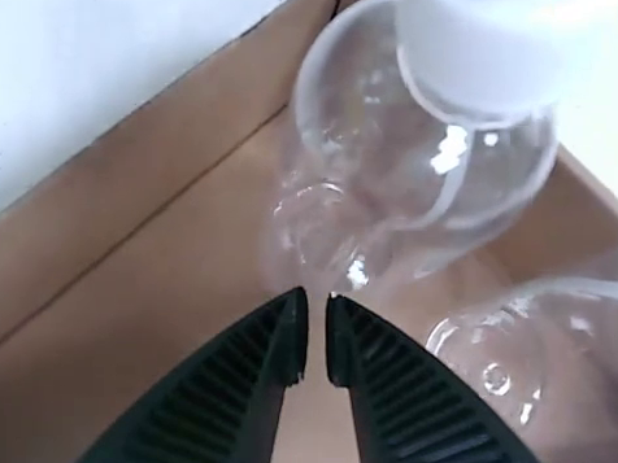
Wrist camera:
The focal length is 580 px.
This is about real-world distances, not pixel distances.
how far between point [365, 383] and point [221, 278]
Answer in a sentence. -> The distance of point [365, 383] from point [221, 278] is about 8.0 centimetres.
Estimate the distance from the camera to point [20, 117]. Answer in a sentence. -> The distance from the camera to point [20, 117] is 17.8 centimetres.
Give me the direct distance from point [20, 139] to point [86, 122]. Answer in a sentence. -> distance from point [20, 139] to point [86, 122] is roughly 1.8 centimetres
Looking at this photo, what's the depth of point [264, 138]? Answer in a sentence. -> Measured from the camera, point [264, 138] is 19.0 centimetres away.
